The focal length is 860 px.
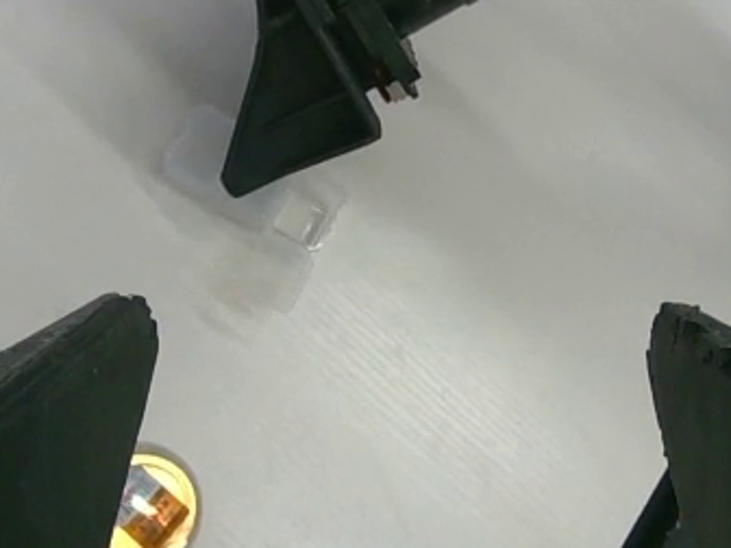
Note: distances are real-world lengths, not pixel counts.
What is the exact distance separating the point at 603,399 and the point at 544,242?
3.65 inches

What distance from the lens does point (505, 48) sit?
0.513 m

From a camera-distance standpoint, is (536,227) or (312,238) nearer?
(312,238)

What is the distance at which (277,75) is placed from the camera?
0.357 m

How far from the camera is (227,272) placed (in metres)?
0.422

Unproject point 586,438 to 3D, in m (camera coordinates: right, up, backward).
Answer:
(0.119, -0.088, -0.459)

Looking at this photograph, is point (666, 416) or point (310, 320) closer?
point (666, 416)

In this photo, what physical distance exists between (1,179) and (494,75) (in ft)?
0.910

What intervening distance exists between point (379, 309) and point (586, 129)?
183mm

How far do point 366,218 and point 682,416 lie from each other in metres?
0.330

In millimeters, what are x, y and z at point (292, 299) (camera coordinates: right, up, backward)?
(-36, -12, -429)

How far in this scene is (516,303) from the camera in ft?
1.535

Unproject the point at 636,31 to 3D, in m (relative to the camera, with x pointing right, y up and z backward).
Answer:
(0.181, 0.162, -0.552)

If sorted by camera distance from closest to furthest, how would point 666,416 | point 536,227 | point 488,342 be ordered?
point 666,416 → point 488,342 → point 536,227

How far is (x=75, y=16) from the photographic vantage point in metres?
0.433

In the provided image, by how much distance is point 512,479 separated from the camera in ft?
1.442

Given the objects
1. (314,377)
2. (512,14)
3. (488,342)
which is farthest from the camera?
(512,14)

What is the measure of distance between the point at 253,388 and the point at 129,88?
16.3 cm

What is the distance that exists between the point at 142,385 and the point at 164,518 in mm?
252

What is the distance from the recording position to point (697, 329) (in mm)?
124

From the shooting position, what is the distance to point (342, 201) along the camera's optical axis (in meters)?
0.452

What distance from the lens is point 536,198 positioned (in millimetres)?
490
